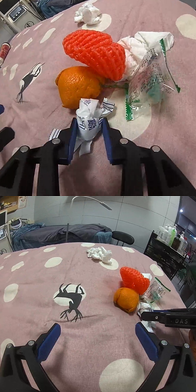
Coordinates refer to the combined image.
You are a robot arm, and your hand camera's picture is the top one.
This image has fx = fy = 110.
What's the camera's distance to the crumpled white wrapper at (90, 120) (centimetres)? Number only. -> 10.4
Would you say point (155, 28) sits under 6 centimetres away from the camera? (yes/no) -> No
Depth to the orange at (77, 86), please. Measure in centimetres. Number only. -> 12.4
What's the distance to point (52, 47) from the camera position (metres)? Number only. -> 0.215
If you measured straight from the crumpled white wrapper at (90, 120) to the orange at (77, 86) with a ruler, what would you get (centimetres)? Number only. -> 4.3
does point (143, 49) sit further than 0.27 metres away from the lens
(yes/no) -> No
